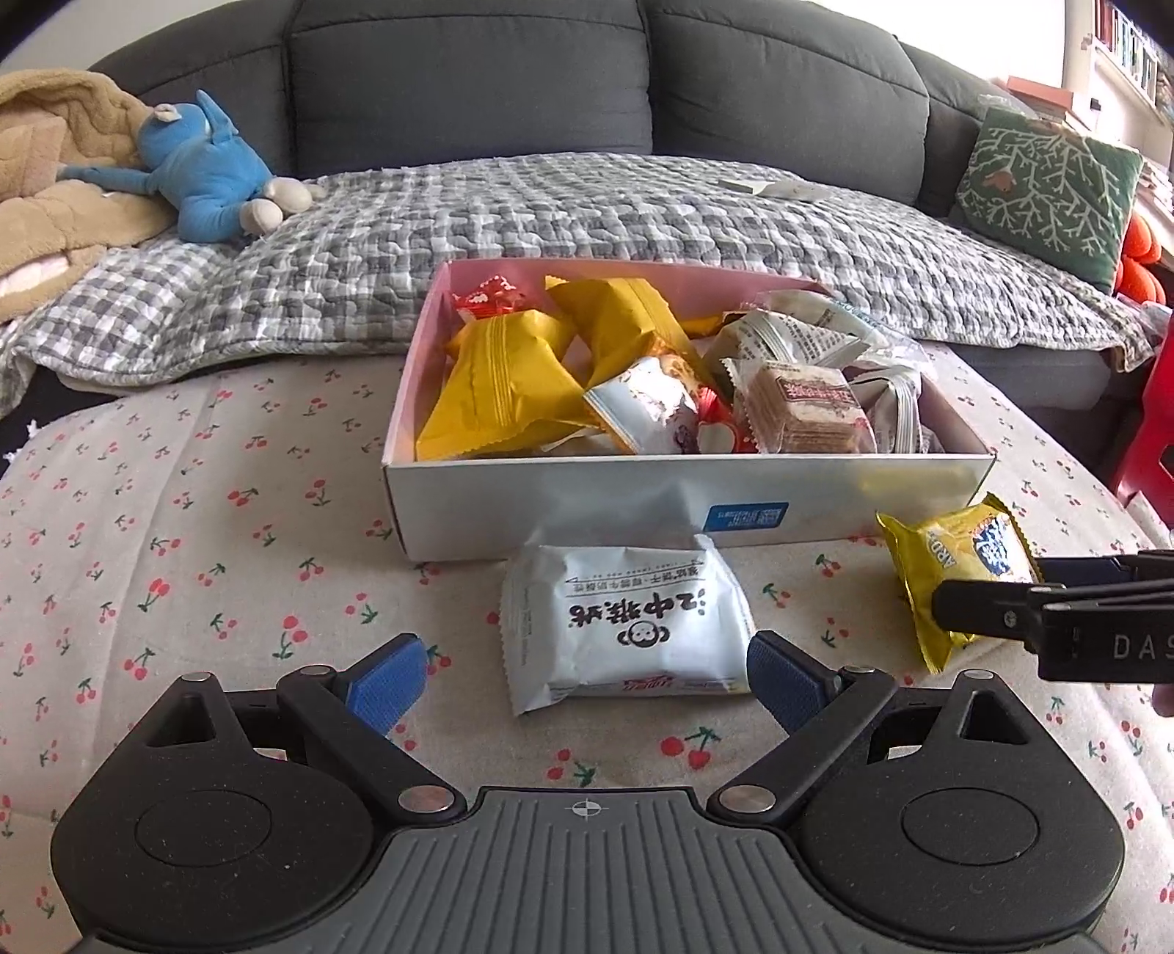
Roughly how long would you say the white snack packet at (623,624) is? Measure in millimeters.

78 millimeters or so.

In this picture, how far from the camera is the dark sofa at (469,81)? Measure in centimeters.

It's 60.7 centimeters away.

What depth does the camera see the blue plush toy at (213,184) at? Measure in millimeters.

Estimated at 441 millimeters.

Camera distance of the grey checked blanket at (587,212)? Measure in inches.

14.7 inches, roughly.

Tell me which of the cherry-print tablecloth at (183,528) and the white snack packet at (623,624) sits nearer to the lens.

Looks like the white snack packet.

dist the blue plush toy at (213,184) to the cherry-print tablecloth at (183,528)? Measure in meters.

It's about 0.514 meters.

